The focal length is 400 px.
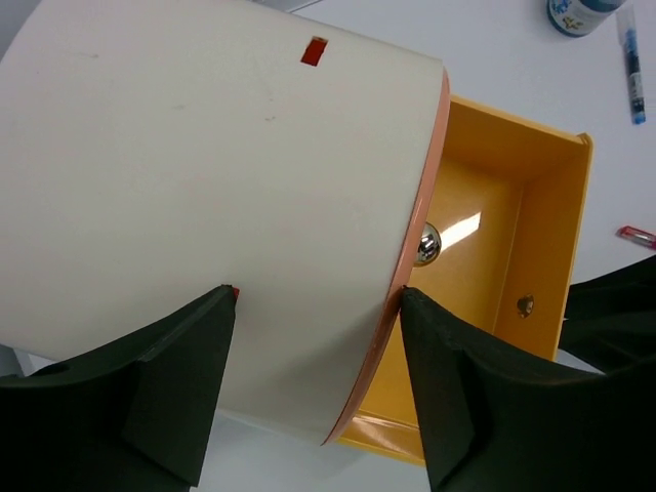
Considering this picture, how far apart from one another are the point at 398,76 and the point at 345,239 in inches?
2.69

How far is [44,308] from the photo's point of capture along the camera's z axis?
140 millimetres

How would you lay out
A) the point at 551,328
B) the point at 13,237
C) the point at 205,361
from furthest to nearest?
the point at 551,328 → the point at 13,237 → the point at 205,361

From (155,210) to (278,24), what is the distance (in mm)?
87

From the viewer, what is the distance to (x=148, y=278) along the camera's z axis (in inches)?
5.50

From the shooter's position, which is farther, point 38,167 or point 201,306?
point 38,167

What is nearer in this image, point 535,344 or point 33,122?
point 33,122

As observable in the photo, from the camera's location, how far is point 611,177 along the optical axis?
0.439 meters

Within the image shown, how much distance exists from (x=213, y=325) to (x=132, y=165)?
66mm

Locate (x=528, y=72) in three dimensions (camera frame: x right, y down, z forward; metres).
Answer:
(0.221, -0.196, 0.448)

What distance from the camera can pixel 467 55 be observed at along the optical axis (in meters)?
0.444

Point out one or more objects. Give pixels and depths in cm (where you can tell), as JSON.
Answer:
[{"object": "pen", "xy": [631, 67], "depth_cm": 45.8}, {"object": "tub", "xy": [579, 12]}]

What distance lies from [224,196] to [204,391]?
0.066m

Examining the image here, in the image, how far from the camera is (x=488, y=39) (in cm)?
44.9

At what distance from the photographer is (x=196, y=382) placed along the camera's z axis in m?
0.110

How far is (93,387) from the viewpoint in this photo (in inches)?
2.49

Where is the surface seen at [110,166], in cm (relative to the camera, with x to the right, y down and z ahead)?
(-7.9, -2.9, 14.3)

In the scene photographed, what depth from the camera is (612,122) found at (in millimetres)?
449
